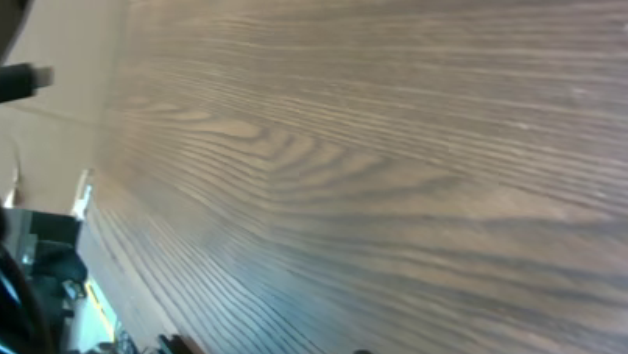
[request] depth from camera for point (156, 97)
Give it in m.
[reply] Roughly 0.591 m.
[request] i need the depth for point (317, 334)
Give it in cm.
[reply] Roughly 31.5 cm.
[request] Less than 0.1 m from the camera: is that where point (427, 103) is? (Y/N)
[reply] N.
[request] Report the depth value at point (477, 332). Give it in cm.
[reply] Roughly 23.6 cm.
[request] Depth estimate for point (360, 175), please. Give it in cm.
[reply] Roughly 30.8 cm.
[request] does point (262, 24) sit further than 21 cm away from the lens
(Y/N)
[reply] Y.
